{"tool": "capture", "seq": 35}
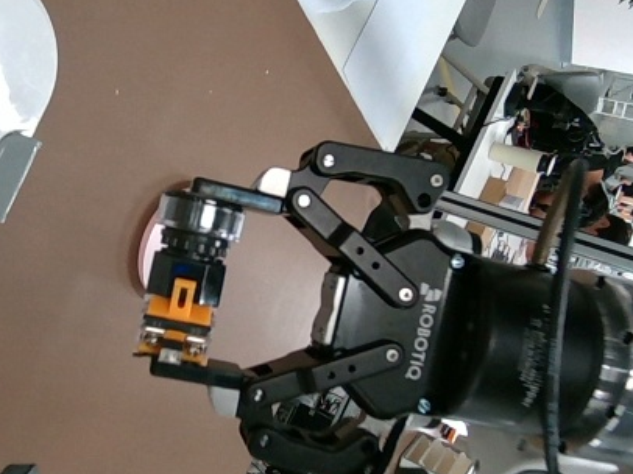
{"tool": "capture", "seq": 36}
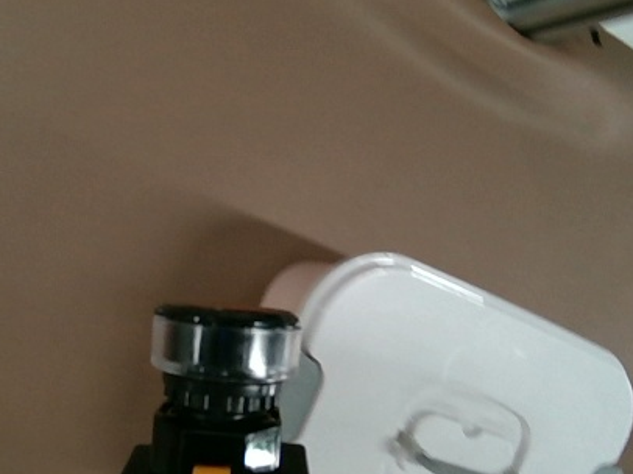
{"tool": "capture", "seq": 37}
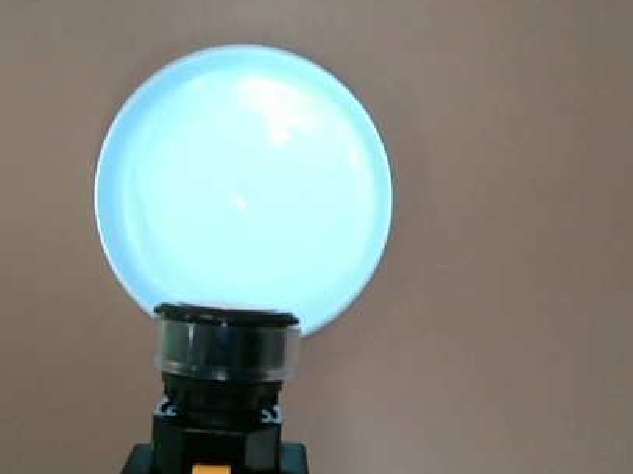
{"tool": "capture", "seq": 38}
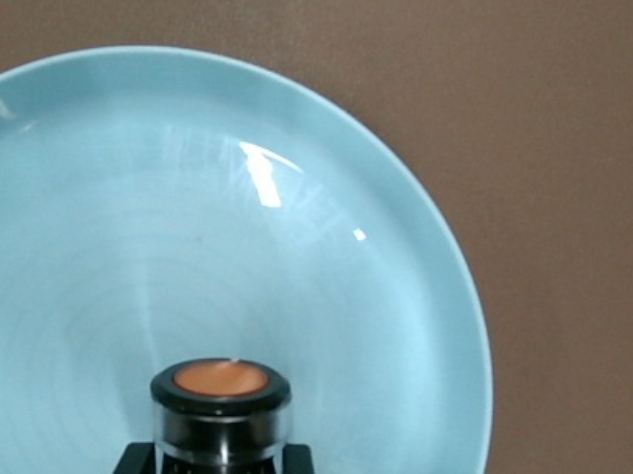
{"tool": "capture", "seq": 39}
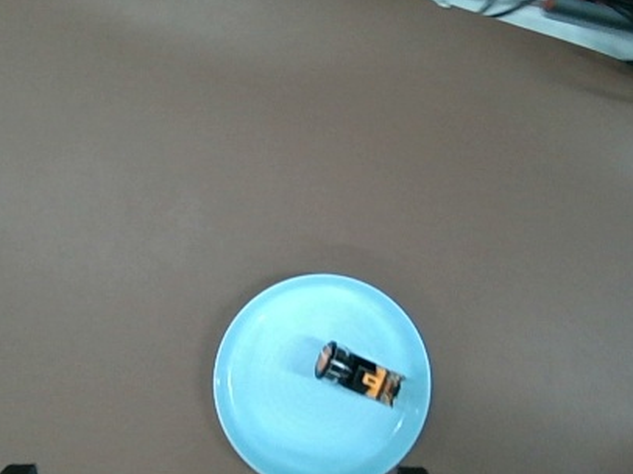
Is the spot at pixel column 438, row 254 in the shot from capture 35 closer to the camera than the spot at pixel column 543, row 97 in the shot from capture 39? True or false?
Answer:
True
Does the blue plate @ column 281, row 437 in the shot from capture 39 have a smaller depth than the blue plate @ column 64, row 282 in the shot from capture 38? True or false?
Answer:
False
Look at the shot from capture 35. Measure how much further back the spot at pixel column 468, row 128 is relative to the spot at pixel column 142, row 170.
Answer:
Around 147.9 centimetres
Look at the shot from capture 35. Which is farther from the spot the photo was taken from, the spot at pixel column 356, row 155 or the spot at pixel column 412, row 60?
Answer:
The spot at pixel column 412, row 60
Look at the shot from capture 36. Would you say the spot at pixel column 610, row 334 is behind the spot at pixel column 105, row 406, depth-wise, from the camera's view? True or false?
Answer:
True
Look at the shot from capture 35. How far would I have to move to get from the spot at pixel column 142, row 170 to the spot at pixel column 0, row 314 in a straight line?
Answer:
Around 23.8 centimetres
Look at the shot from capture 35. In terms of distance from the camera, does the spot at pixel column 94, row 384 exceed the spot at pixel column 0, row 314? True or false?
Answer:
True
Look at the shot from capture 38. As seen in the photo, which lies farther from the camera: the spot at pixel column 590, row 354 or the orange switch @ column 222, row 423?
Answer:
The spot at pixel column 590, row 354
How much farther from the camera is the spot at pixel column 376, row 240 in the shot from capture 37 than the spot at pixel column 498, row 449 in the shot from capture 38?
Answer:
20.5 centimetres
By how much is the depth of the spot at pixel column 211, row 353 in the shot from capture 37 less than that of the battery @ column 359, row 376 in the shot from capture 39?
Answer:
37.5 centimetres
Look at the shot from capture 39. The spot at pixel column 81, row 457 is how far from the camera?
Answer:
Around 49.8 centimetres
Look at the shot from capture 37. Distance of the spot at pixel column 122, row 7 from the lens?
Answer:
Around 37.9 centimetres
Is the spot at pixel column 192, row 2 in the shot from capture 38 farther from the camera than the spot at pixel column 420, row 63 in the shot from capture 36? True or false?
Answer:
False
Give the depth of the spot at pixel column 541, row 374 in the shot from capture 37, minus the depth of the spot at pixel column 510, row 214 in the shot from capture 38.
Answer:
23.4 centimetres
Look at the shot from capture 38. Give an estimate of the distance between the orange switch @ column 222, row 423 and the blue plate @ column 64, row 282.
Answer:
Around 6.7 centimetres
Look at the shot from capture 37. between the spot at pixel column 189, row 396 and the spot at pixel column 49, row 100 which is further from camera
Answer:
The spot at pixel column 49, row 100
